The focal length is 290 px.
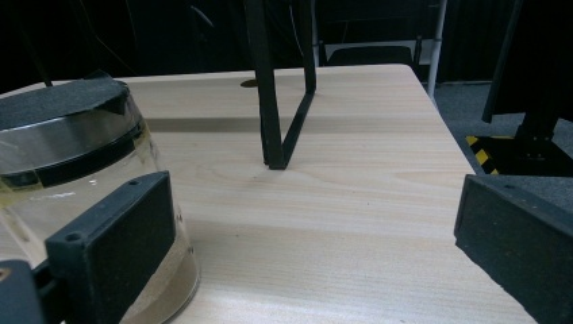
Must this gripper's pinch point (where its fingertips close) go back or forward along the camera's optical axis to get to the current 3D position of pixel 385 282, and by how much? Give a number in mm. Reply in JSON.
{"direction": "forward", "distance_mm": 35}

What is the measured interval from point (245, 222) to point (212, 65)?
187.2 cm

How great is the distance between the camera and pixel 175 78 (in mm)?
569

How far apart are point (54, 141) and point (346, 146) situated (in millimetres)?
223

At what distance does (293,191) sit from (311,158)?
0.156 ft

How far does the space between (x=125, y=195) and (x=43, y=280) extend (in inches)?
0.95

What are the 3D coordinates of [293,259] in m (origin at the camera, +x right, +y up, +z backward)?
(0.005, -0.056, -0.166)

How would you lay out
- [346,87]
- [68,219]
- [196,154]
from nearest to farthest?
[68,219]
[196,154]
[346,87]

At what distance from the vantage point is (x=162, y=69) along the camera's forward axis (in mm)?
1765

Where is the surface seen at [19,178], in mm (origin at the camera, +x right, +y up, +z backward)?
(-80, -5, -88)

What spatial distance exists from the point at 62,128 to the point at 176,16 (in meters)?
1.791

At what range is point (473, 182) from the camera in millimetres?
76

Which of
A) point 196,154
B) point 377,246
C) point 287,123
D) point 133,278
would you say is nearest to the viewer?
point 133,278

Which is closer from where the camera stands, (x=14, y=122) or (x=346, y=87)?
(x=14, y=122)

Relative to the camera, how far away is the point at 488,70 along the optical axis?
202.6 cm

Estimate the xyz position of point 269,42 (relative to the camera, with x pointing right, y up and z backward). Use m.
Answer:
(-0.011, 0.080, -0.196)

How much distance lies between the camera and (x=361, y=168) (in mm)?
238

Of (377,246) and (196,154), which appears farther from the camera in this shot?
(196,154)

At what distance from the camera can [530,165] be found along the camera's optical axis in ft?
3.754

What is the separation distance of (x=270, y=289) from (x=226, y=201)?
8.4 centimetres

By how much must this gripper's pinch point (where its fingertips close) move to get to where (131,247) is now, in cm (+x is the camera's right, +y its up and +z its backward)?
(-4.5, -1.4, 4.3)

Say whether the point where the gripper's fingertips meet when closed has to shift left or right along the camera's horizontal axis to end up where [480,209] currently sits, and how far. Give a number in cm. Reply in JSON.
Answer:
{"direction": "right", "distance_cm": 4.2}

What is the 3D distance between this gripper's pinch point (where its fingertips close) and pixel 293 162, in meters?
0.143

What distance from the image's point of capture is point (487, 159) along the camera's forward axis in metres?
1.216

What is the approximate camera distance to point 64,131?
0.290 feet

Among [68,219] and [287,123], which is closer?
[68,219]

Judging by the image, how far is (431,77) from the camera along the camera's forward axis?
5.805ft
